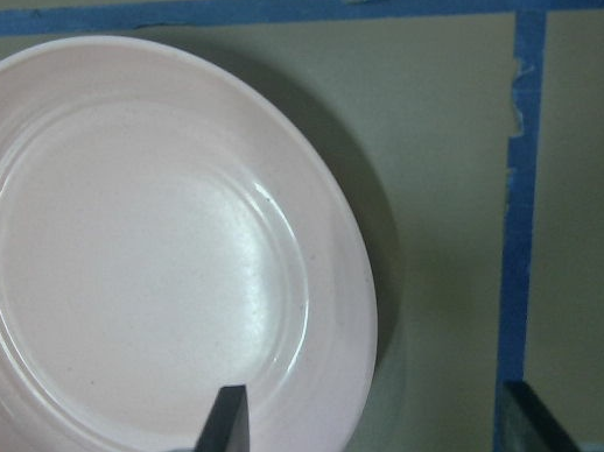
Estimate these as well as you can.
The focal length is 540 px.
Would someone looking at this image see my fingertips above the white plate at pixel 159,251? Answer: No.
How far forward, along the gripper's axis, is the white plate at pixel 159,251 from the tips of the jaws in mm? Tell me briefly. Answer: Close to 68 mm.
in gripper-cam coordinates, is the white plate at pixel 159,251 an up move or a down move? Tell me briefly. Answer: In the picture, up.
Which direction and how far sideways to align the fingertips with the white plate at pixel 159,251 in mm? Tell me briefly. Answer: Something like 84 mm to the left.
